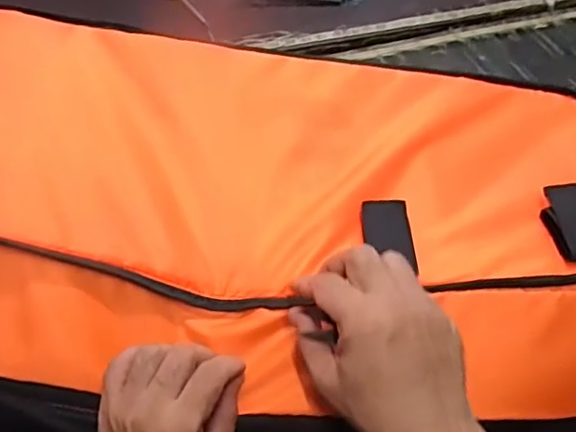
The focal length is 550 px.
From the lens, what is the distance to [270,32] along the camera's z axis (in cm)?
85.3

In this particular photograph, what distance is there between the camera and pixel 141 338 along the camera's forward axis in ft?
1.407

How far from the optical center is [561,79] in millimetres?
896

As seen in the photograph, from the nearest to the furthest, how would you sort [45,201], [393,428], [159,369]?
[393,428] → [159,369] → [45,201]

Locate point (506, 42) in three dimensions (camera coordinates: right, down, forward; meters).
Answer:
(0.340, -0.275, 0.928)

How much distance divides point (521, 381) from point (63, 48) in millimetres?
492

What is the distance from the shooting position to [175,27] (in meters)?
0.846

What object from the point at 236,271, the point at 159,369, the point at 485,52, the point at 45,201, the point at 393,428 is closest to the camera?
the point at 393,428

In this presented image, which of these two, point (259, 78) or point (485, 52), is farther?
point (485, 52)

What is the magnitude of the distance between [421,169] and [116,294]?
0.293 m

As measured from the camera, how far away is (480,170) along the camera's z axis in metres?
0.527

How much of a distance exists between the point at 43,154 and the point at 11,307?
0.443 feet

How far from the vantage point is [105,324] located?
41.9cm

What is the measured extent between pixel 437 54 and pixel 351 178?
18.39 inches

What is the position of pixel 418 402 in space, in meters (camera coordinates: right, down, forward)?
(0.076, 0.112, 0.342)

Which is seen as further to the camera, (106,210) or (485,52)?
(485,52)

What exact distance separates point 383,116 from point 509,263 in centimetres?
18.1

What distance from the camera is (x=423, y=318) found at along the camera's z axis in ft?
1.191

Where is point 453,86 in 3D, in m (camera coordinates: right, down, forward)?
(0.169, -0.136, 0.605)

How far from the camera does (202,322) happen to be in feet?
1.465

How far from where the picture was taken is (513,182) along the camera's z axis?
521 mm

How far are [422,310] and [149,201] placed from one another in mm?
240

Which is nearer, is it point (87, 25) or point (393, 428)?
point (393, 428)
